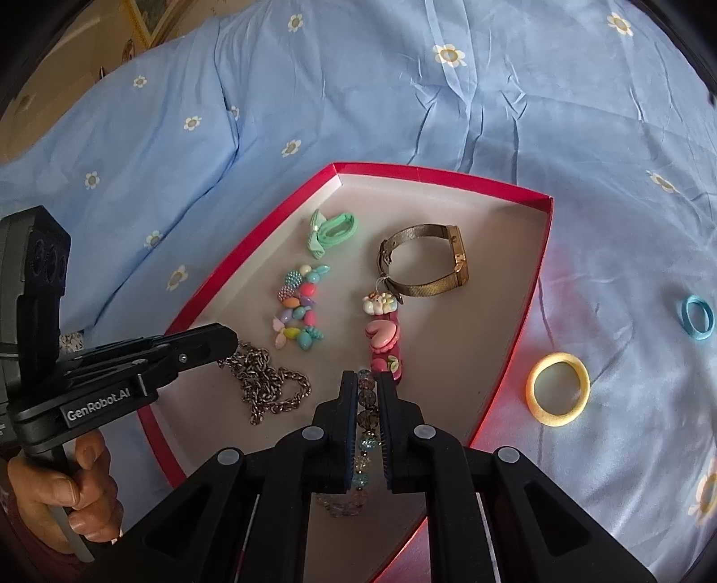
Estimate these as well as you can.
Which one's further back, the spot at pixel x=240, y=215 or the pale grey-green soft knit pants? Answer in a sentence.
I don't see the pale grey-green soft knit pants anywhere in the frame.
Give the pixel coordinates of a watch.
x=426, y=265
